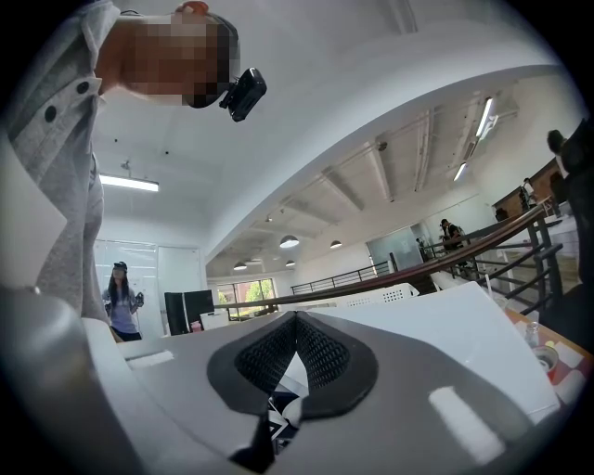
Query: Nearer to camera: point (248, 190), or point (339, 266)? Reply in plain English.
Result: Point (248, 190) is closer.
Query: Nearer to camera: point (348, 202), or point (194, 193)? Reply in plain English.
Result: Point (194, 193) is closer.
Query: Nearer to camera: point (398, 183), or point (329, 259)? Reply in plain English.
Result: Point (398, 183) is closer.
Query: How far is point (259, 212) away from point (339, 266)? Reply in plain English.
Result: 561 centimeters or so.
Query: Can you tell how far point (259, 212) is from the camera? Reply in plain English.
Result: Around 187 centimeters.
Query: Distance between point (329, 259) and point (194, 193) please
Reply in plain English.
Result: About 612 centimeters apart.
